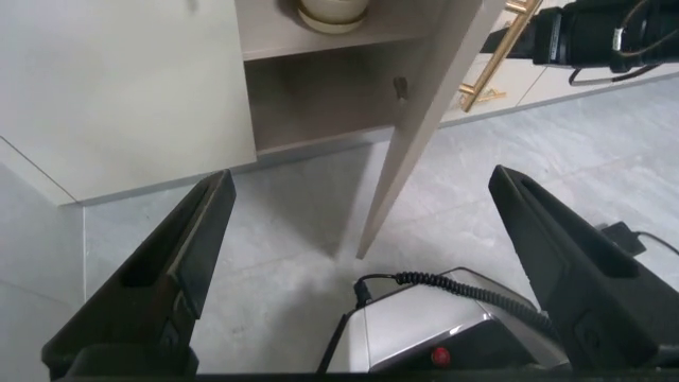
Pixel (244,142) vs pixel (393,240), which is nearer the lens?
pixel (244,142)
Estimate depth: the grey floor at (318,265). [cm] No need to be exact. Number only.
88
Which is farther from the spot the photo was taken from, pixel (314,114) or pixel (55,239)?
pixel (314,114)
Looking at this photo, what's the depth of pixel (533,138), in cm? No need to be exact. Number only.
118
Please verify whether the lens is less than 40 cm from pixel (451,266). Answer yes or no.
no
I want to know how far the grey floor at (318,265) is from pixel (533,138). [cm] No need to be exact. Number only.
86
